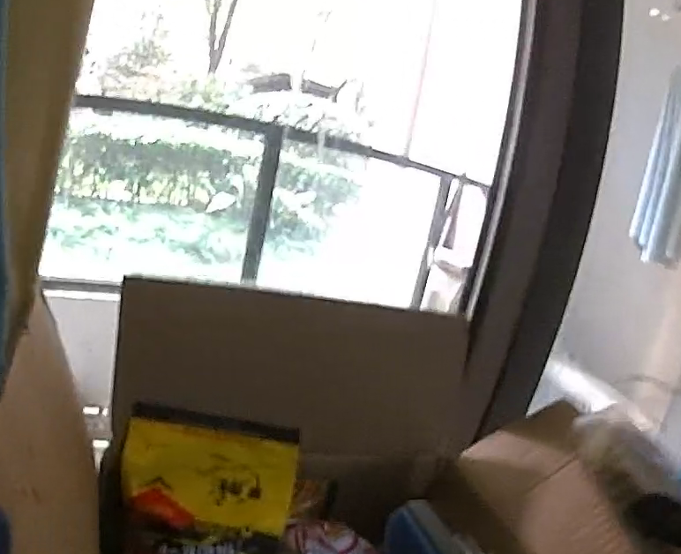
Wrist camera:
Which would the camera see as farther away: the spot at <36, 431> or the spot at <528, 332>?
the spot at <528, 332>

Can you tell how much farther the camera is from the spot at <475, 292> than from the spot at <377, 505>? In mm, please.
60 millimeters

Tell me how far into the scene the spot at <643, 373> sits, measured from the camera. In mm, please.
1979 millimeters

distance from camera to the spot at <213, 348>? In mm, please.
338 millimeters

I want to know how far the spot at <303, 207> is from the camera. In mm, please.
1972 millimeters

